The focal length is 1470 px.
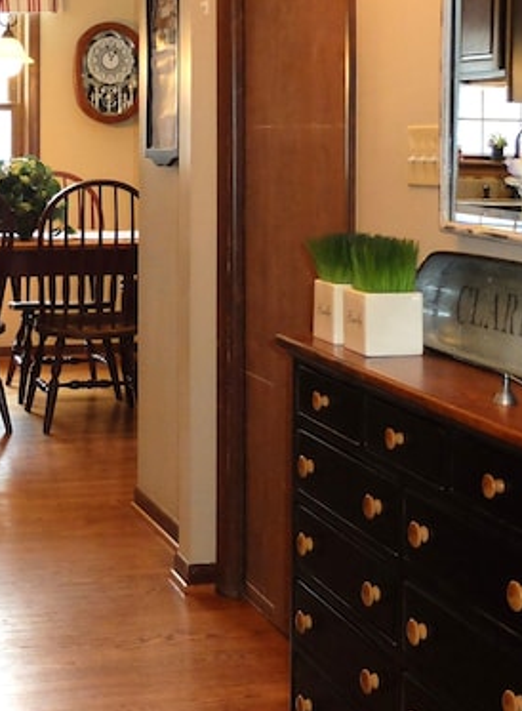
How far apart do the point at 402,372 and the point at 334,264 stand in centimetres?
38

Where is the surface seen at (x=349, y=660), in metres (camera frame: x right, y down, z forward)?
(0.15, 0.53, 2.69)

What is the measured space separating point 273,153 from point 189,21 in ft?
1.98

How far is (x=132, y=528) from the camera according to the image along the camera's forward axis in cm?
497

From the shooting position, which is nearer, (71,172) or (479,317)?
(479,317)

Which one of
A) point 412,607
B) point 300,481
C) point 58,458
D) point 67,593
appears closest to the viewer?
point 412,607

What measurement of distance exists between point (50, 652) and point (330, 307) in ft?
4.69

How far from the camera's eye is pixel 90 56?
870cm

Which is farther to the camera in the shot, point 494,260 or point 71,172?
point 71,172

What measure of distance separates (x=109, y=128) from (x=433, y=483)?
6.79 meters

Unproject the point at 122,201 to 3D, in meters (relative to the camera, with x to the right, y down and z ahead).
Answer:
(-0.84, -0.94, 8.91)

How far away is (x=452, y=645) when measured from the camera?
2287mm

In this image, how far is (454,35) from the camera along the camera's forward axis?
281 cm

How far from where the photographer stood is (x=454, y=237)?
290 centimetres

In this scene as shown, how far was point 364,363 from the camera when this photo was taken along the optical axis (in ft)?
8.62

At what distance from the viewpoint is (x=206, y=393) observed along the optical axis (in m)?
4.40

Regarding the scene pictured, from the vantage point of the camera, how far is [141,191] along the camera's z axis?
5070mm

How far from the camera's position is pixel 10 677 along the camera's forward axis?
11.9ft

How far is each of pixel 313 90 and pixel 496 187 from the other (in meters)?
1.07

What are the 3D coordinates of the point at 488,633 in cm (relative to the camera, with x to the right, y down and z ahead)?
(32, 39, 217)

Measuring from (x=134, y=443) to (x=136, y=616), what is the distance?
228 cm

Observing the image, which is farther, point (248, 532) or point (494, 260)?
point (248, 532)

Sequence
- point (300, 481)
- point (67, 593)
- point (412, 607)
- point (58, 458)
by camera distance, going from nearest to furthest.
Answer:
point (412, 607) < point (300, 481) < point (67, 593) < point (58, 458)
